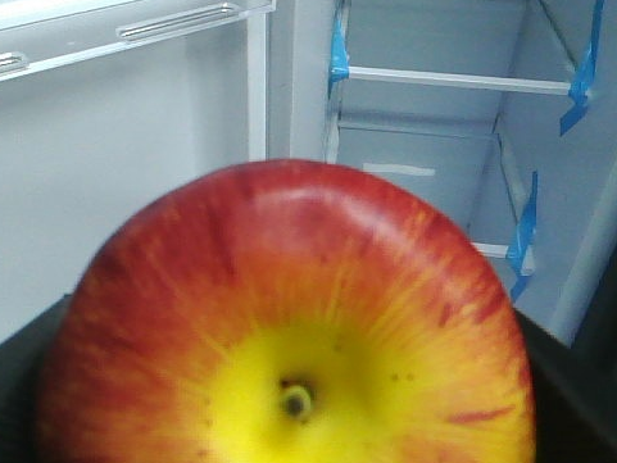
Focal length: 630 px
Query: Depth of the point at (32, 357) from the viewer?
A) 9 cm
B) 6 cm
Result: A)
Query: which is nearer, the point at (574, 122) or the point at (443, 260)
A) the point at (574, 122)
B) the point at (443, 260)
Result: B)
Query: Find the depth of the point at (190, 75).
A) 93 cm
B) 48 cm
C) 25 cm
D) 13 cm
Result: B)
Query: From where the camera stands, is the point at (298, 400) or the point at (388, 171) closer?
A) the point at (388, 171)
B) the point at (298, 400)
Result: B)
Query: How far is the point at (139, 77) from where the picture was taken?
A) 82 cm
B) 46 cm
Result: B)
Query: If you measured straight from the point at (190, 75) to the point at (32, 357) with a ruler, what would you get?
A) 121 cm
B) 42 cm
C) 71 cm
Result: B)
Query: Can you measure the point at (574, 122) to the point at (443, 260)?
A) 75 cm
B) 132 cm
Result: A)
